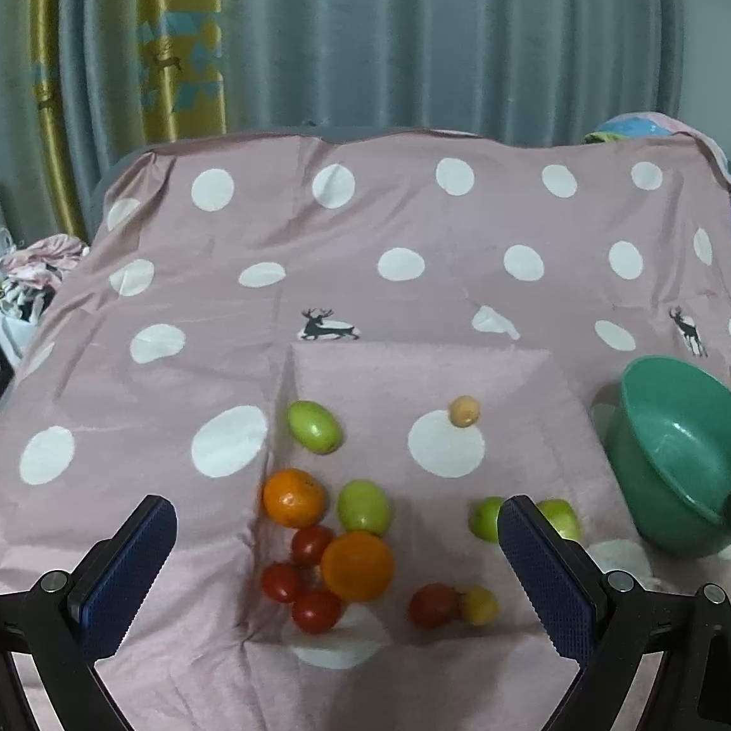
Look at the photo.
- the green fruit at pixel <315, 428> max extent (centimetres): 5.1
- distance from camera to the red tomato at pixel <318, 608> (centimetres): 20.5
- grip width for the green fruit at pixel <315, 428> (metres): 0.035
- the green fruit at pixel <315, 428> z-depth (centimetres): 30.8
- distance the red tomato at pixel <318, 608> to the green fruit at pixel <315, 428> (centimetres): 14.3
